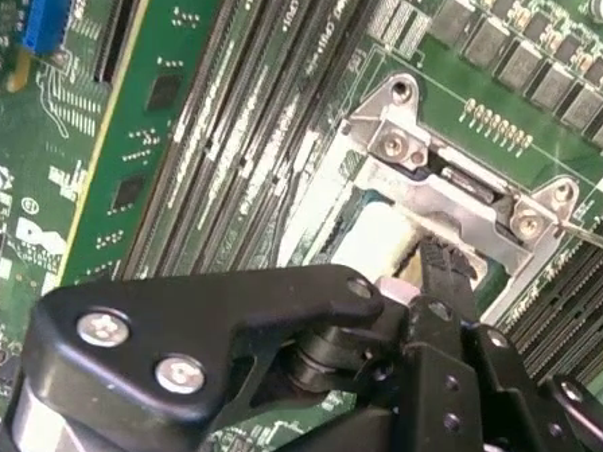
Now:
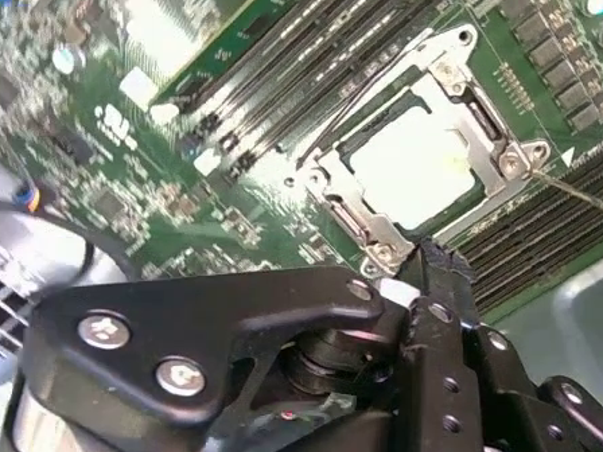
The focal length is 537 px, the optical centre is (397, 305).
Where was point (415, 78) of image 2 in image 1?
[356, 168]
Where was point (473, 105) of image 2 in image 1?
[446, 172]
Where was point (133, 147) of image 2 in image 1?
hidden
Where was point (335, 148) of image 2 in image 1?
hidden
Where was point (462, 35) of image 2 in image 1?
[398, 88]
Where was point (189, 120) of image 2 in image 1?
hidden
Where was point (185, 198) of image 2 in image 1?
hidden
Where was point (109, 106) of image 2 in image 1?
hidden
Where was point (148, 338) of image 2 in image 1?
on the gripper
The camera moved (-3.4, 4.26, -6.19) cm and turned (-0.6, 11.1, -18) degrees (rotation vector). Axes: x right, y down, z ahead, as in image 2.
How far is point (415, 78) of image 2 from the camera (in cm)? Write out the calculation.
In image 1: (356, 168)
Lens distortion: small
Corrected for the turn = (356, 168) rotated by (0.6, -11.1, 18) degrees = (297, 136)
Disparity in x = 297 - 415 = -118 px
Pixels from centre = 297 - 397 = -100 px
Depth = (focal length * move right - pixels from centre * move ahead) / disparity = (537 * (-3.4) - (-100) * (-6.19)) / (-118) = (-1825.8 - 619) / (-118) = -2444.8 / (-118) = 20.7 cm
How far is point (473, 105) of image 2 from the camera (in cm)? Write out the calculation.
In image 1: (446, 172)
Lens distortion: small
Corrected for the turn = (446, 172) rotated by (0.6, -11.1, 18) degrees = (383, 172)
Disparity in x = 383 - 473 = -90 px
Pixels from centre = 383 - 397 = -14 px
Depth = (focal length * move right - pixels from centre * move ahead) / disparity = (537 * (-3.4) - (-14) * (-6.19)) / (-90) = (-1825.8 - 86.66) / (-90) = -1912.46 / (-90) = 21.2 cm
